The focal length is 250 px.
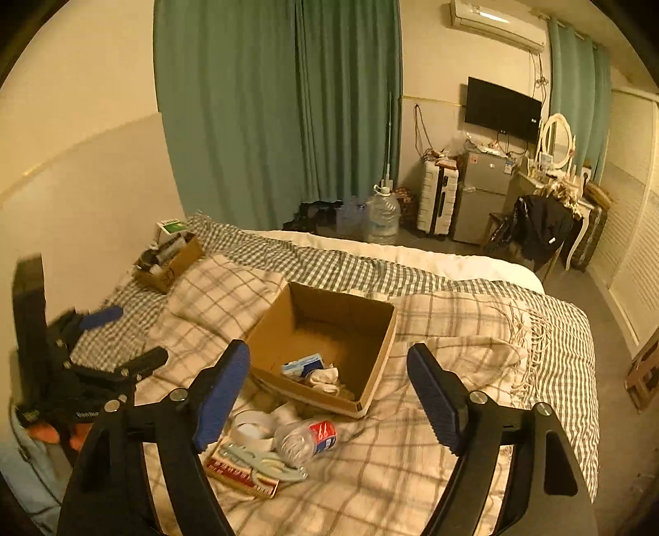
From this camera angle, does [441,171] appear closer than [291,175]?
Yes

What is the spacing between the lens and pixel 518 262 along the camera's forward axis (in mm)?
1219

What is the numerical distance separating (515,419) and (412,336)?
1.402 ft

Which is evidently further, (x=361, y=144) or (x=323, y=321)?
(x=361, y=144)

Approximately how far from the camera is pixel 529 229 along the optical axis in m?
1.049

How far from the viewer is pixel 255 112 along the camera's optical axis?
1405mm

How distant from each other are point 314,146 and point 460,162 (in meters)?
1.366

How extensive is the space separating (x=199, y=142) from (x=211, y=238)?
59.7 centimetres

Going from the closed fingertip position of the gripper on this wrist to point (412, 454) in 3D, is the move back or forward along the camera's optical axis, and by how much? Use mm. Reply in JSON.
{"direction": "forward", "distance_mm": 144}

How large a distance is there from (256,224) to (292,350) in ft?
4.640

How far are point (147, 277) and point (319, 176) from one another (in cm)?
210.7

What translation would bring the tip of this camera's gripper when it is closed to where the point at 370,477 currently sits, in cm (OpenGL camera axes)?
(5.1, -21.8, -11.7)

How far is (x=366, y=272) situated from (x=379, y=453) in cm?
46.5

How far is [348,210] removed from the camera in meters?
2.103

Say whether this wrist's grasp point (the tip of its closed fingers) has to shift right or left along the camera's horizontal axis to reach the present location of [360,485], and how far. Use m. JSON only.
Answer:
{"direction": "right", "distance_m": 0.039}

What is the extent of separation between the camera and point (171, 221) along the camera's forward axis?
2.384 feet

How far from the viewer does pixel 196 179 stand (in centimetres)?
106.3

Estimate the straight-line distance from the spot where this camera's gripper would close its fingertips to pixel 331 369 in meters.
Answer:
0.314

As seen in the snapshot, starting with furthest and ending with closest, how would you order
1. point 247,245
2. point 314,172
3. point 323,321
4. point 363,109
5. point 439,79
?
point 314,172, point 363,109, point 439,79, point 247,245, point 323,321

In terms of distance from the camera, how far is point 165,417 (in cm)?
6.5

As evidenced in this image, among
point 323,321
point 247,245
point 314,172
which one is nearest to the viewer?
point 323,321

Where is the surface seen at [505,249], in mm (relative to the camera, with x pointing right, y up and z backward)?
(1039, 163, -1237)

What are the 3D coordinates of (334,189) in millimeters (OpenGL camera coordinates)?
(54, 895, -2504)

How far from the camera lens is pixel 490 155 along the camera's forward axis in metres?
1.487

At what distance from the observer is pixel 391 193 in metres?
1.802

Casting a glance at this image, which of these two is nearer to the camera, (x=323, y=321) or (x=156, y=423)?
(x=156, y=423)

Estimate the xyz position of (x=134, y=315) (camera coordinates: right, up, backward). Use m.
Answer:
(-0.586, -0.115, -0.595)
